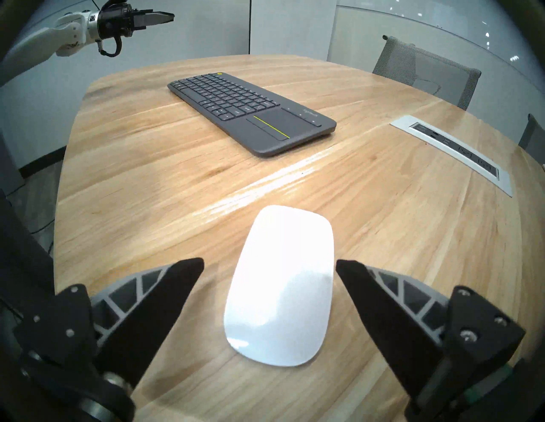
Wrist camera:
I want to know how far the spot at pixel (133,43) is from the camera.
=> approximately 1370 millimeters
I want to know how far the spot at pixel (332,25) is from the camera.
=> approximately 2175 millimeters
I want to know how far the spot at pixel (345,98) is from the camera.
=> approximately 450 millimeters
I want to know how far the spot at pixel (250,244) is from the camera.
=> approximately 146 millimeters
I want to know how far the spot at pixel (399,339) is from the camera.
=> approximately 61 millimeters
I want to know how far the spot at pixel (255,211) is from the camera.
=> approximately 178 millimeters
